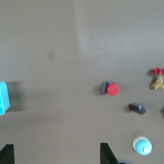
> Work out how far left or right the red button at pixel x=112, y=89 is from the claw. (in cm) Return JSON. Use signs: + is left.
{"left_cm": -15.2}
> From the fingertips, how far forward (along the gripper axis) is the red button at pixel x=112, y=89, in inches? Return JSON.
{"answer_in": 11.6}
